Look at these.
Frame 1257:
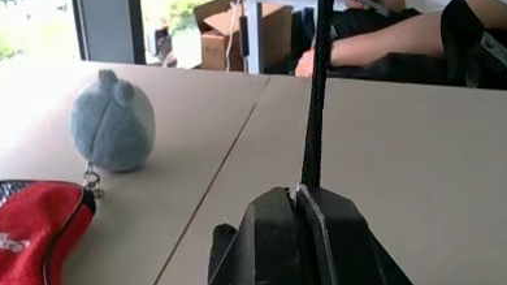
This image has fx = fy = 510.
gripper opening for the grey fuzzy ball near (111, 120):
6.9 centimetres
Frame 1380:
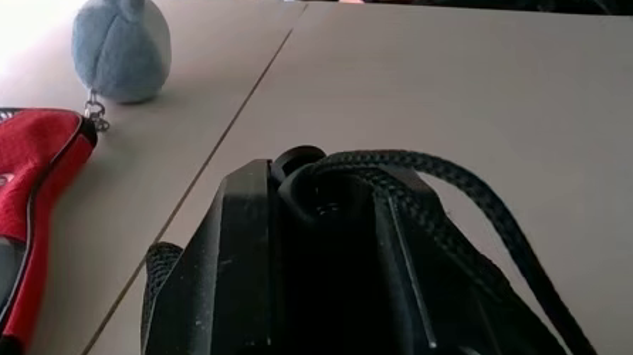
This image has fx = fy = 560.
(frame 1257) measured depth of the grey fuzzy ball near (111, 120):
38.4 centimetres
